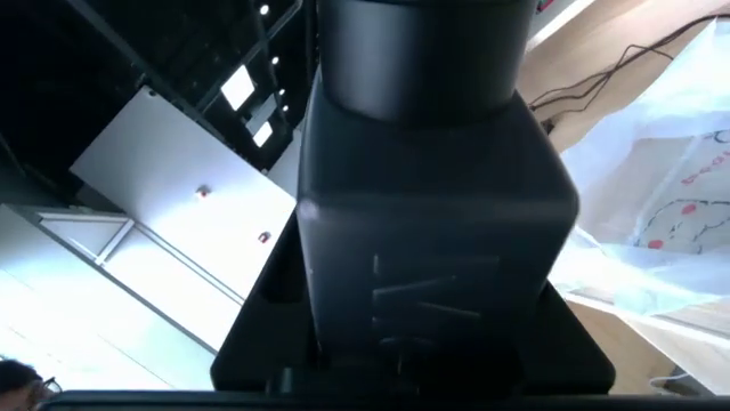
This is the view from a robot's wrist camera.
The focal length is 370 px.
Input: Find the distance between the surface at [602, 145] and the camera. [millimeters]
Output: ~481 mm
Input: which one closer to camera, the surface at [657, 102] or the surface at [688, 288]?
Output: the surface at [688, 288]
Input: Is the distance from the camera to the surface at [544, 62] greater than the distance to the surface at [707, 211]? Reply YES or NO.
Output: YES
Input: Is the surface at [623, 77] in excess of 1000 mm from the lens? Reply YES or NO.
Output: NO
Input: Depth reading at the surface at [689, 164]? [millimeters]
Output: ~394 mm
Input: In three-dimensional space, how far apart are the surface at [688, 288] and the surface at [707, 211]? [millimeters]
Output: ~141 mm
